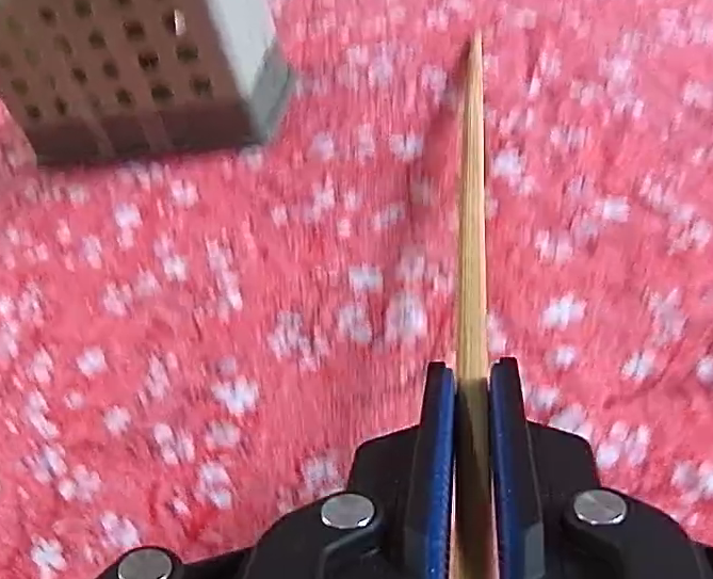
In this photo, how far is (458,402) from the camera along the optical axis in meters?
0.115

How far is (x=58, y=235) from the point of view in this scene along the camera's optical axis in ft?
0.797

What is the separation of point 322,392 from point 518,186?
91mm

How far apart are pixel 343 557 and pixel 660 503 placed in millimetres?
90

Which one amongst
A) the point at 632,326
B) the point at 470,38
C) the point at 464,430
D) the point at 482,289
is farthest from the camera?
the point at 470,38

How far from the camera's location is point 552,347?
6.38 inches

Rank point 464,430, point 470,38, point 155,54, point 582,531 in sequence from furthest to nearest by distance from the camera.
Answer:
point 470,38
point 155,54
point 464,430
point 582,531

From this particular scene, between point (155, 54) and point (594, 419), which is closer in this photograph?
point (594, 419)

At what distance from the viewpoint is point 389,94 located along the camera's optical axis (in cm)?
25.3

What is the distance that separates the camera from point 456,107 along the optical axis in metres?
0.238

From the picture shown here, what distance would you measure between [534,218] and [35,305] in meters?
0.175

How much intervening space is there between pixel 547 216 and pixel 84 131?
0.191 metres

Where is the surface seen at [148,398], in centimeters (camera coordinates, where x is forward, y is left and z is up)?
(18.2, 6.0, -3.2)

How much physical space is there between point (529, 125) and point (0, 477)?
0.695ft

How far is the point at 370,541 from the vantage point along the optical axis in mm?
73

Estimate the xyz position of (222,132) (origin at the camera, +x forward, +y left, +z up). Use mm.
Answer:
(247, 53, 59)

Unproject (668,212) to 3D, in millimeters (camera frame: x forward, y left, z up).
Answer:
(181, -93, 22)

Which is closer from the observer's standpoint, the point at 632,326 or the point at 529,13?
the point at 632,326

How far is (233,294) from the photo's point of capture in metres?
0.200

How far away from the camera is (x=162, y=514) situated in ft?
0.516

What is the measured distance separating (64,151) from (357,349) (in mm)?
177

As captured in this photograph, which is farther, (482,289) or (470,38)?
(470,38)

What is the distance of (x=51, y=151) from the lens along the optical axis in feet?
0.890
